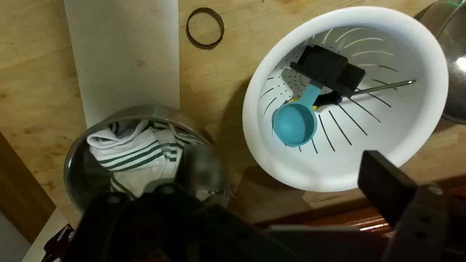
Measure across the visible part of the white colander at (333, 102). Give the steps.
Physical span: about 26.0 cm
Edges: (248, 145), (441, 50)
Span in pixels = sqrt((441 - 248)^2 + (145 - 50)^2) = 215 px
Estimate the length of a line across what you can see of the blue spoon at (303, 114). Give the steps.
Physical span: about 5.7 cm
Edges: (292, 102), (316, 129)
Span in pixels = sqrt((316 - 292)^2 + (129 - 102)^2) = 36 px
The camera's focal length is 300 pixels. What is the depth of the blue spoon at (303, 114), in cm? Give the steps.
Distance from the camera = focal length * physical span / span in pixels = 300 * 5.7 / 36 = 47.5 cm
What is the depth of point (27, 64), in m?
0.528
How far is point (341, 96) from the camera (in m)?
0.479
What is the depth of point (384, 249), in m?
0.082
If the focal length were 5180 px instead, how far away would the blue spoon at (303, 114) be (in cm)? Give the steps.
Distance from the camera = focal length * physical span / span in pixels = 5180 * 5.7 / 36 = 820.2 cm
